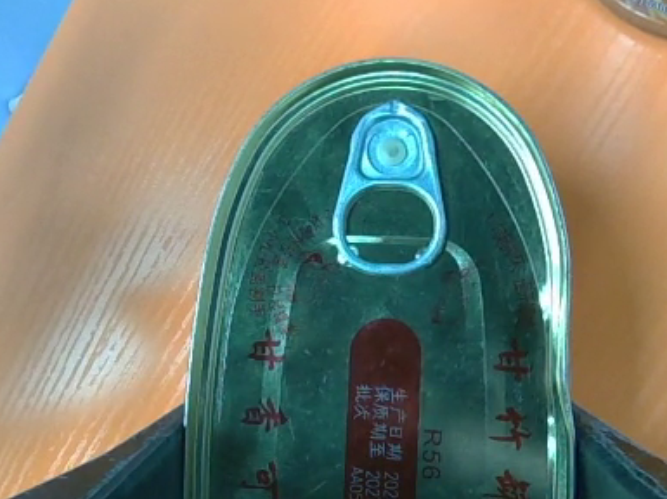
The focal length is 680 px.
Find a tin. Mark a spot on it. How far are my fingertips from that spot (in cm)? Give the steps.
Where the fingertips would meet: pixel (377, 425), depth ~ 14.9 cm
Tin: pixel (380, 406), depth ~ 12.1 cm
Ahead = object depth - fingertip depth = 12.1 - 14.9 = -2.8 cm
Right of the fingertips ~ 0.1 cm
Down from the fingertips ~ -0.7 cm
Distance = sqrt(ahead**2 + right**2 + down**2) = sqrt((-2.8)**2 + 0.1**2 + (-0.7)**2) = 2.9 cm
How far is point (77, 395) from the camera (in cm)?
20.1
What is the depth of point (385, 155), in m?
0.126
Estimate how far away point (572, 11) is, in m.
0.168
